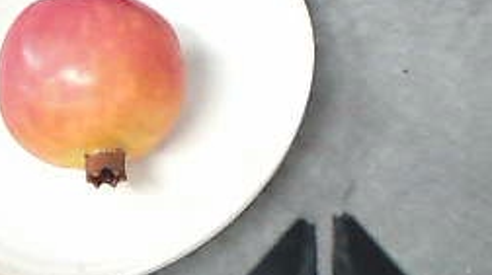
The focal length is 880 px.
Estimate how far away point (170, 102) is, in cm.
36.4
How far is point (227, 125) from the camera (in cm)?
40.1
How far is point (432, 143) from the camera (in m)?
0.385
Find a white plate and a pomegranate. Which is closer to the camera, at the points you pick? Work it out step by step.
White plate: at (12, 223), depth ≈ 38.4 cm
Pomegranate: at (90, 67), depth ≈ 34.3 cm
Compare the depths: 34.3 < 38.4
Closer: pomegranate
